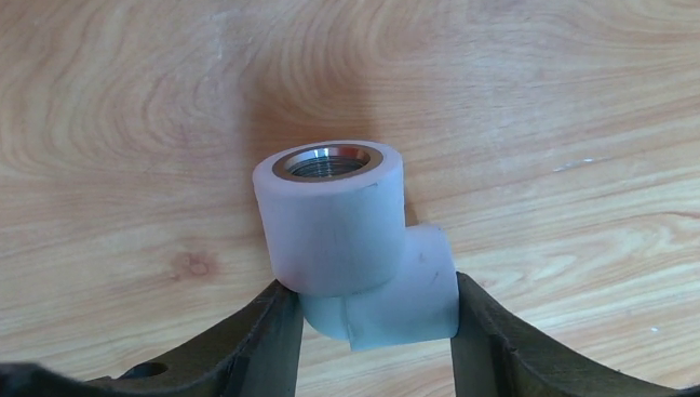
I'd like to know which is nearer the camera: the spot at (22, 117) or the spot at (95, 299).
The spot at (22, 117) is nearer the lens.
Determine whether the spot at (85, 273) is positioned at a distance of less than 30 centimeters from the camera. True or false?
true
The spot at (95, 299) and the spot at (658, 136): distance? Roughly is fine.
Just about 20 centimeters.
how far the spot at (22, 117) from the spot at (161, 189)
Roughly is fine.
Best guess: 4 centimeters.
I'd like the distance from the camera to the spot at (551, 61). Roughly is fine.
Looks like 14 centimeters.
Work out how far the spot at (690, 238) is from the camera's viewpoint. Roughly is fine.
I'd say 16 centimeters.
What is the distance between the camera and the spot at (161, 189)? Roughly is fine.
Estimated at 15 centimeters.
